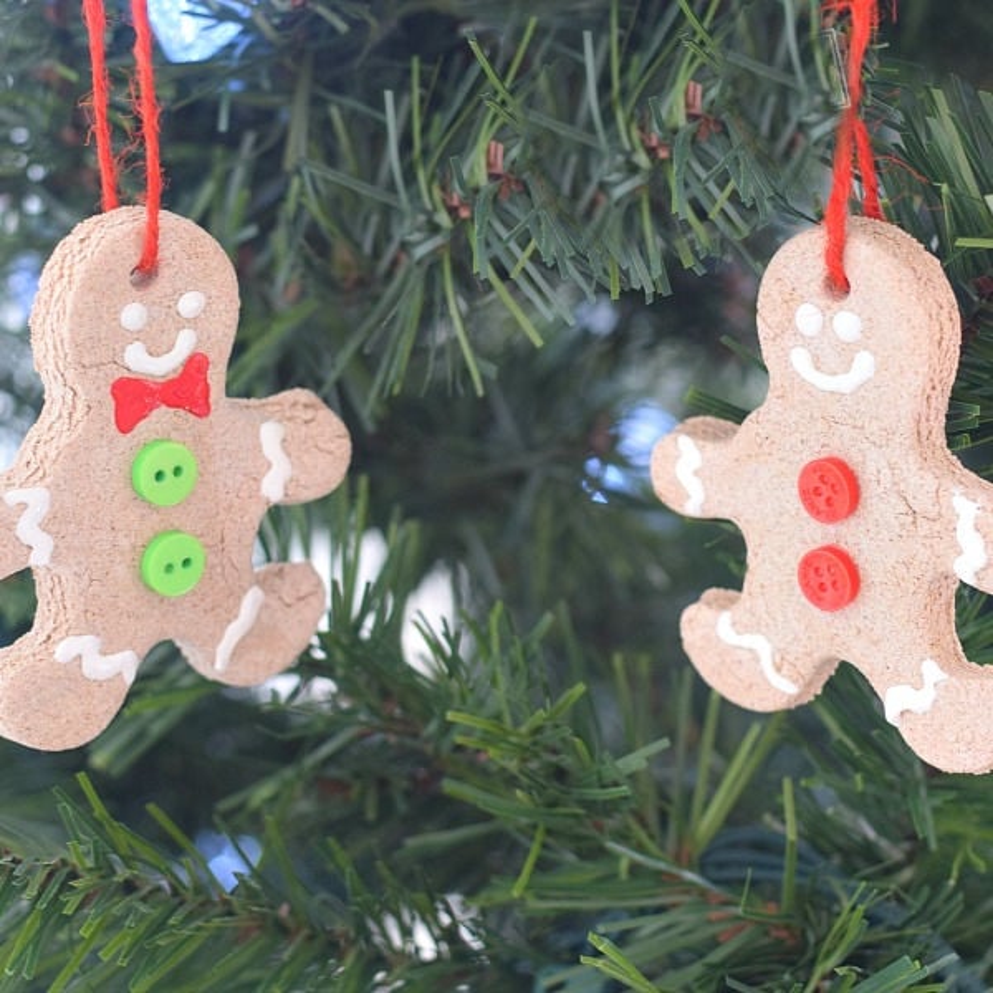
**Before I do anything, I need to know how wide the green button located at column 164, row 472 is. Give it in cm. Roughly is fine. Spell it out.**
one centimetre

**I want to know how far the white icing zigzag located at column 969, row 540 is from the green button located at column 164, row 472. Give it in cm. Roughly is fine. Spell it out.**
fourteen centimetres

**For this image, determine the depth of the green button located at column 164, row 472. Give it in cm. Roughly is fine. Spell it out.**
thirty-seven centimetres

